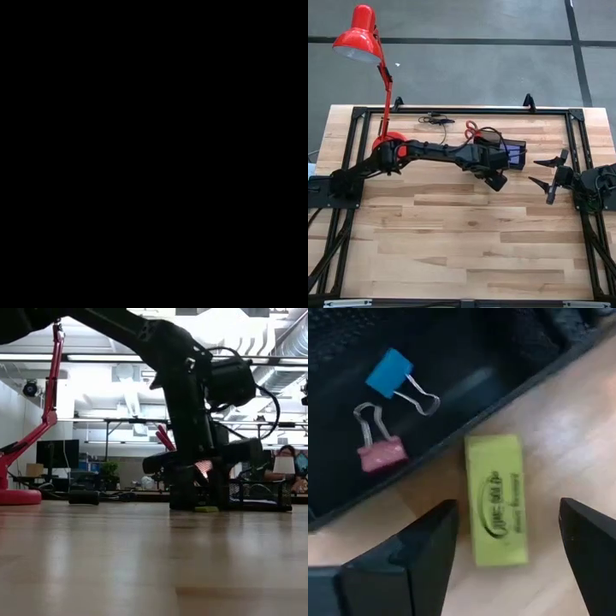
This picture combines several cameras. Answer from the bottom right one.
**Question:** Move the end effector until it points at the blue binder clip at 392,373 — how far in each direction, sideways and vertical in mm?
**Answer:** 44 millimetres left, then 52 millimetres up

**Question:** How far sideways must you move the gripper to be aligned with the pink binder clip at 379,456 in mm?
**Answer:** 49 millimetres left

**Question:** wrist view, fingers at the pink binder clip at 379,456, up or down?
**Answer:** up

